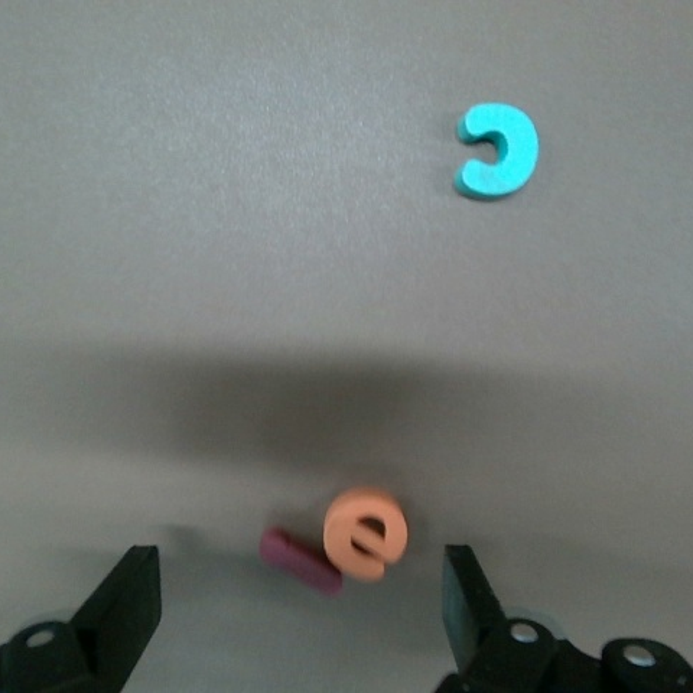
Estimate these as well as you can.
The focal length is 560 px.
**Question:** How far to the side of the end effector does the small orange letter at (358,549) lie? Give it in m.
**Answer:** Estimate: 0.017 m to the right.

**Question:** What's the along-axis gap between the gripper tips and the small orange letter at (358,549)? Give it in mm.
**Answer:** 6 mm ahead.

